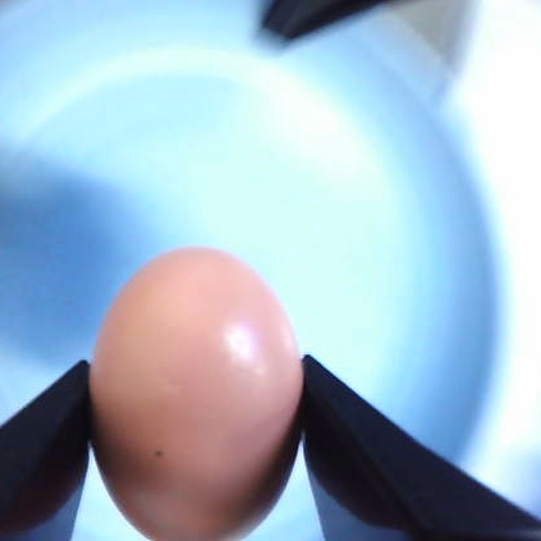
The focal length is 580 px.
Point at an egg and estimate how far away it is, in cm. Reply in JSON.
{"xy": [195, 377], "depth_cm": 9.1}
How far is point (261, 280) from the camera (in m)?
0.109
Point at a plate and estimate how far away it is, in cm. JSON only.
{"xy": [24, 154], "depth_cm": 23.2}
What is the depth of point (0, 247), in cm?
22.7
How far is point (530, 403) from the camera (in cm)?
28.0
